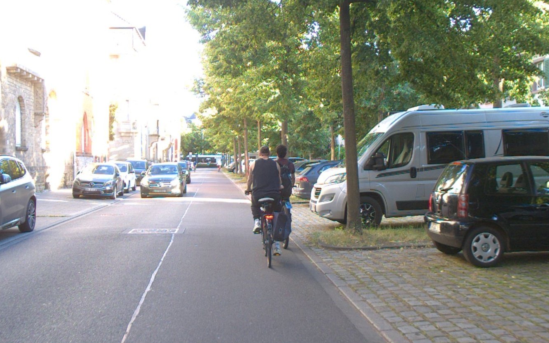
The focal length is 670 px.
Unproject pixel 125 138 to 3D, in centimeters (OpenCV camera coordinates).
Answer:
(-1520, -321, 6709)

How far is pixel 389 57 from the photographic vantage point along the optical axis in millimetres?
12114

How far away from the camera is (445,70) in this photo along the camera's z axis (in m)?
13.3

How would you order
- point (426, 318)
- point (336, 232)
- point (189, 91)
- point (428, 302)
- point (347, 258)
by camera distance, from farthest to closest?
1. point (189, 91)
2. point (336, 232)
3. point (347, 258)
4. point (428, 302)
5. point (426, 318)

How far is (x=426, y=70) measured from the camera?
39.8 ft

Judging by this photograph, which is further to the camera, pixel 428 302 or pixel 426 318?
pixel 428 302

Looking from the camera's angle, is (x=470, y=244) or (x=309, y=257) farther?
(x=309, y=257)

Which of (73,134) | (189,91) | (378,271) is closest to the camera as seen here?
(378,271)

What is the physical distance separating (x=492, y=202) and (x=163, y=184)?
69.2ft

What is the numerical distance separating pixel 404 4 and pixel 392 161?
485cm

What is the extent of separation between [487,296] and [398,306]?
101 cm

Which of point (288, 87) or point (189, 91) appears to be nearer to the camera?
point (288, 87)

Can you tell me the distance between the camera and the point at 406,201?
1418 cm

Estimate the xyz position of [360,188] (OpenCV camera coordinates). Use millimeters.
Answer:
(1801, 330, 14091)

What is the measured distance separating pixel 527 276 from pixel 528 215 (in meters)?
1.28

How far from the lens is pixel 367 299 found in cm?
744

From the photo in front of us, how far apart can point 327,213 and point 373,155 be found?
1547 millimetres

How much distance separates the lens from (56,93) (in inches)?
1251

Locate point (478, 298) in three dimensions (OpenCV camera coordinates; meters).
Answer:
(2.15, 1.28, 7.21)

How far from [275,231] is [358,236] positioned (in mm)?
2822

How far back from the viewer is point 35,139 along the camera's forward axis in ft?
95.8

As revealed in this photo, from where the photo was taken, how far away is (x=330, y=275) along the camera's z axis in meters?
9.10

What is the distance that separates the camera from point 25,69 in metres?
26.0
